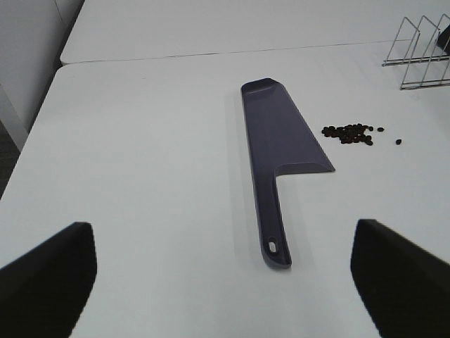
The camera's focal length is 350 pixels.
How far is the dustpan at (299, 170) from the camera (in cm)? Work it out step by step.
Actual span ≈ 11.6 cm
Endpoints: (252, 176), (332, 166)
Span in the image = √((332 − 252)² + (176 − 166)²) = 81 px
Distance from the camera = focal length × actual span ÷ span in the image = 350 × 11.6 ÷ 81 = 50.1 cm
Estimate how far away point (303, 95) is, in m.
0.602
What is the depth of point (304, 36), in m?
0.736
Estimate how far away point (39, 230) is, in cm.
42.6
